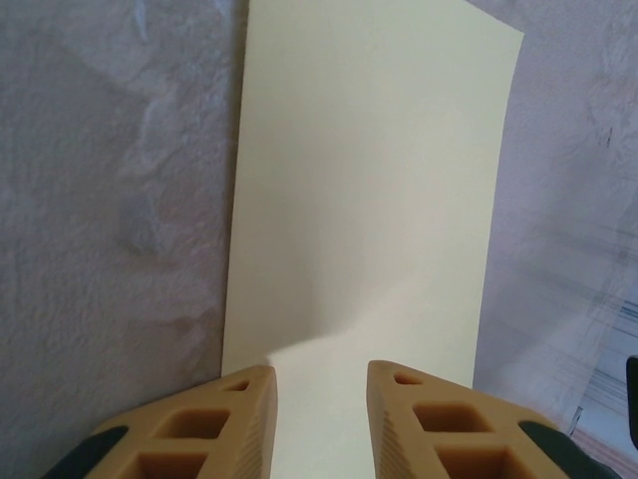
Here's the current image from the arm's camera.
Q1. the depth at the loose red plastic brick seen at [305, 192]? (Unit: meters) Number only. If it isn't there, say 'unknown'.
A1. unknown

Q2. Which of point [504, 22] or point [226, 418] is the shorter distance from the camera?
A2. point [226, 418]

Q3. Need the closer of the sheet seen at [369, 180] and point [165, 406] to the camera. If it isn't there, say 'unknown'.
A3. point [165, 406]

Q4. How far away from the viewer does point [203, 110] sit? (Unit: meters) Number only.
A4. 0.062

